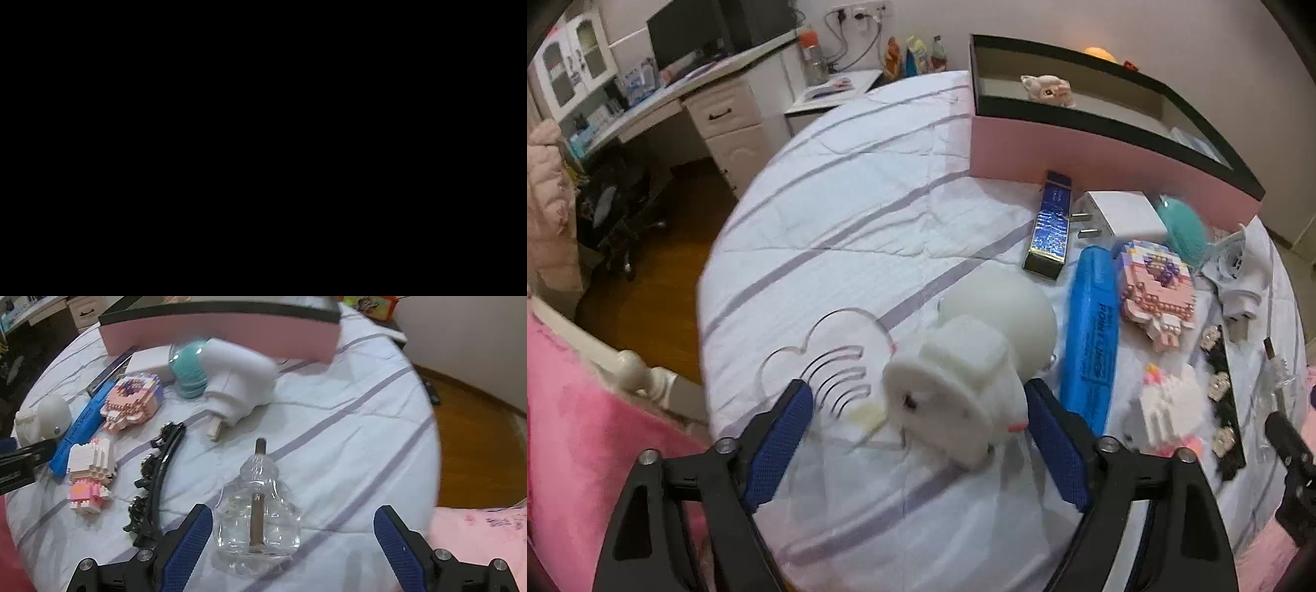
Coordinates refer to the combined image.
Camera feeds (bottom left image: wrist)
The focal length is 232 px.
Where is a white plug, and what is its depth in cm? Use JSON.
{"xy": [236, 381], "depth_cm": 14.7}
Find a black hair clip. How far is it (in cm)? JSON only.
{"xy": [156, 479], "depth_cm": 12.9}
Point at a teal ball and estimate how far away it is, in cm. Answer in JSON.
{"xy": [190, 372], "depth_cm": 17.3}
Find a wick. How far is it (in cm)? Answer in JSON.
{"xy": [257, 508], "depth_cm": 12.2}
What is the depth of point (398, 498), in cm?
14.9
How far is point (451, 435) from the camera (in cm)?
121.2
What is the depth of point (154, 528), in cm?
11.3
